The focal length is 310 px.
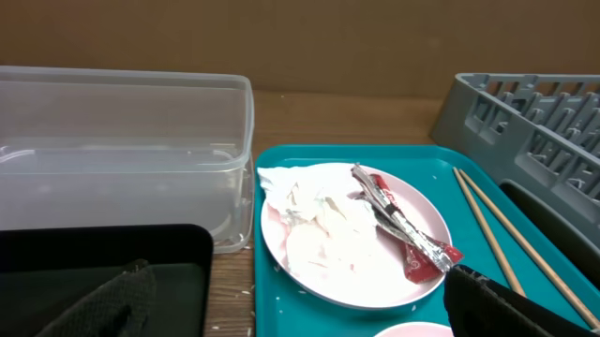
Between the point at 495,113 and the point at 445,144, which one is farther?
the point at 445,144

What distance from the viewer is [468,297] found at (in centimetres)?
8.3

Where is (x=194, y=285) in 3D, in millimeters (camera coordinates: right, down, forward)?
(-90, 97, 255)

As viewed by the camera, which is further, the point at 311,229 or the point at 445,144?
the point at 445,144

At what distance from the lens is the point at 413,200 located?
339 mm

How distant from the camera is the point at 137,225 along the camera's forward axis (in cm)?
24.8

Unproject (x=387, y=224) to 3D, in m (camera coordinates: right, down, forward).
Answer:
(0.083, 0.053, 0.292)

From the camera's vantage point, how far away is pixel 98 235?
0.243 metres

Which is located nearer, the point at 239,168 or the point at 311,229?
the point at 239,168

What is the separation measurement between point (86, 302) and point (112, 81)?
356mm

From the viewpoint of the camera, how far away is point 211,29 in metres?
0.530

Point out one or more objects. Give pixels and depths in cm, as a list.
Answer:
- wrapper [403,229]: 27.8 cm
- plate [319,272]: 26.8 cm

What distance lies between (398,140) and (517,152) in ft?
0.545

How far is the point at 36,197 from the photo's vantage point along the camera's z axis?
0.224 m

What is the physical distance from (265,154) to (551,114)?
0.500 meters

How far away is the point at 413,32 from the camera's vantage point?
0.555 meters

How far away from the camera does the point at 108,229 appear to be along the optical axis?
243 mm

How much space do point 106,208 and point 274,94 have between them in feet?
1.335
